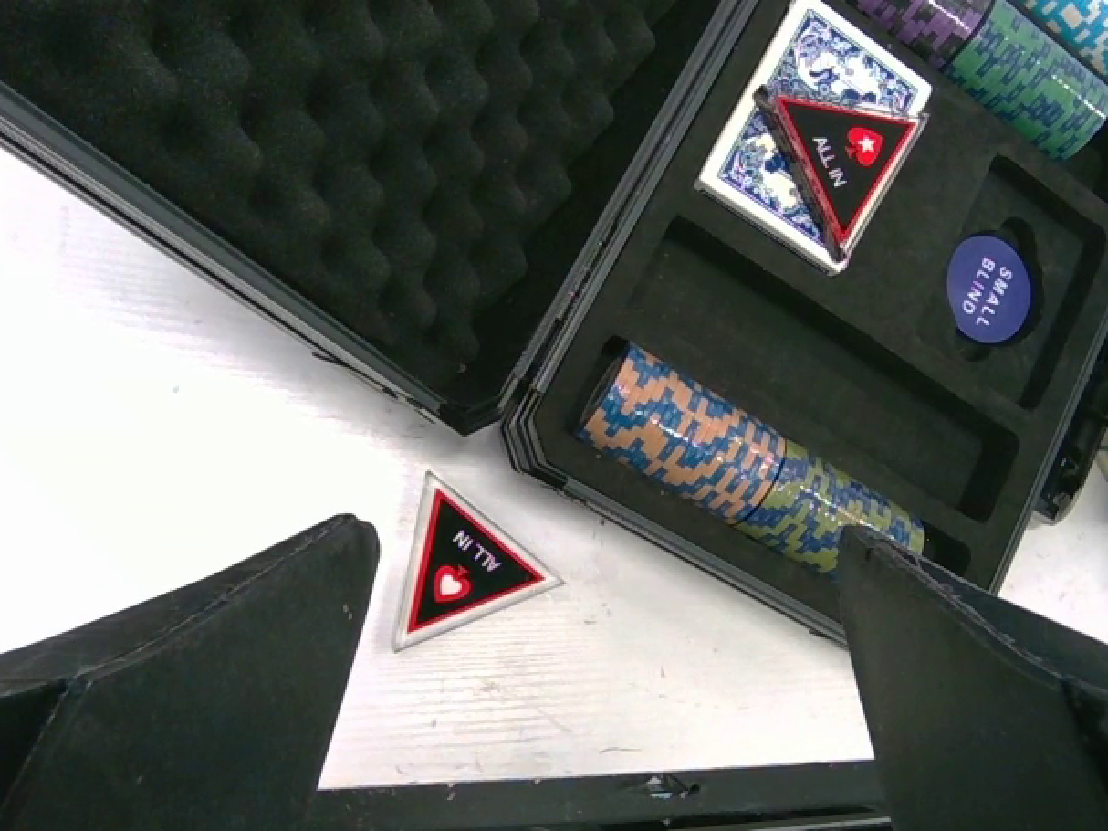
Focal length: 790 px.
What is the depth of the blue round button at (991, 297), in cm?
35.3
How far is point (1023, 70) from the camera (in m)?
0.316
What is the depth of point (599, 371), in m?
0.288
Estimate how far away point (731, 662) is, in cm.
34.7
